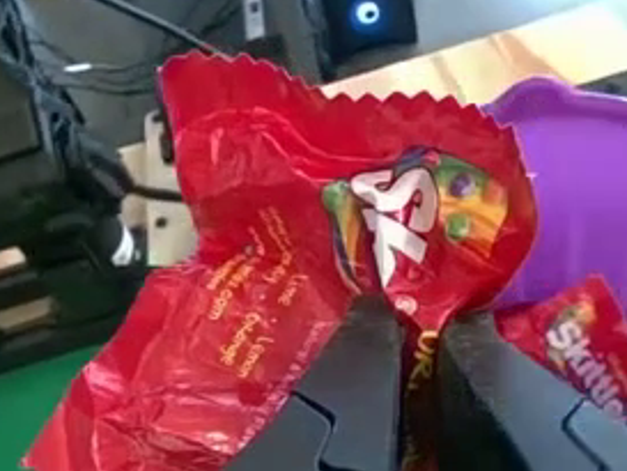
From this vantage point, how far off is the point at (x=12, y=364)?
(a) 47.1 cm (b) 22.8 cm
a
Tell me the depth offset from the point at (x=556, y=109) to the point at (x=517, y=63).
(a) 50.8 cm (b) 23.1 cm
b
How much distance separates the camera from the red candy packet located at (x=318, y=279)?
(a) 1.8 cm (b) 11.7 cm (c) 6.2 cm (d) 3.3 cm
b
